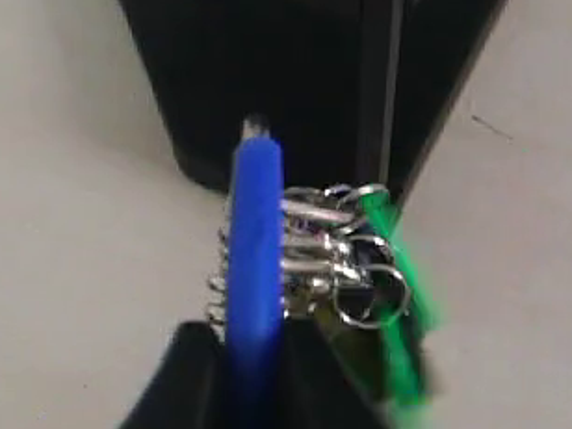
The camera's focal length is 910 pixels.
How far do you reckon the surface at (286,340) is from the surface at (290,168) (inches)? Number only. 13.3
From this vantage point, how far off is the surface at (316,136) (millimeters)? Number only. 456
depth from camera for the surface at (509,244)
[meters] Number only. 0.433
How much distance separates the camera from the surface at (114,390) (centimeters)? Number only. 40.7
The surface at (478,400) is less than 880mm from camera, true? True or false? True
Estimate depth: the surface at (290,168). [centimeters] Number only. 44.7
